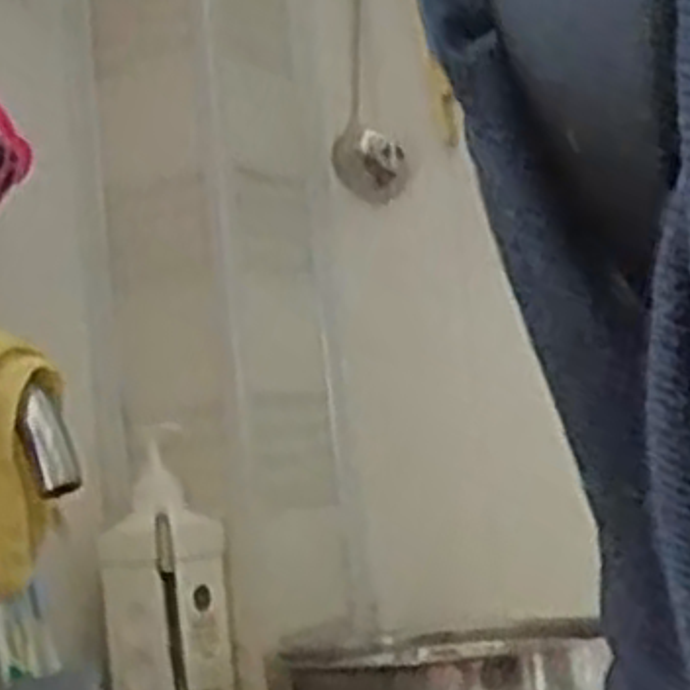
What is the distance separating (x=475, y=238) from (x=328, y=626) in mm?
398

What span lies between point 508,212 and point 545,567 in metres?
1.070

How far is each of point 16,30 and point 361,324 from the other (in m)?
0.428

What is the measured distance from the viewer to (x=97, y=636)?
111.4cm

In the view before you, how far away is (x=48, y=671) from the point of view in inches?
41.72

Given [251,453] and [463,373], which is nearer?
[251,453]

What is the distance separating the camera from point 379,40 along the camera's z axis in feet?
4.377

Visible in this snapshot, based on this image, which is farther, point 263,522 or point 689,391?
point 263,522

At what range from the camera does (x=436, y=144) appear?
1.325 m

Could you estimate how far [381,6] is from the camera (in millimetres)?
1340

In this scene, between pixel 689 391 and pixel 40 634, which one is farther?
pixel 40 634

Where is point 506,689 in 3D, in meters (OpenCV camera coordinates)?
(0.119, 0.252, 1.028)

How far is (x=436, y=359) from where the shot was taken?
1.332 metres

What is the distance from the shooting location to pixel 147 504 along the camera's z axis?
3.812 ft

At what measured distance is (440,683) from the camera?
3.396 feet

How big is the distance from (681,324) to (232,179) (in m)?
1.044

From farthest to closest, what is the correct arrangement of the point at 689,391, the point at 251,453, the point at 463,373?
the point at 463,373 > the point at 251,453 > the point at 689,391

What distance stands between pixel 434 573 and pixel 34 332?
0.432 meters

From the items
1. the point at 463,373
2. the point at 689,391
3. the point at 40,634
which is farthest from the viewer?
the point at 463,373

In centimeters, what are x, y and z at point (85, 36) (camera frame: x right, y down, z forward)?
(-26.1, -31.0, 136.5)

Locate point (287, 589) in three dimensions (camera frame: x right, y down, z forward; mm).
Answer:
(-51, 215, 1229)
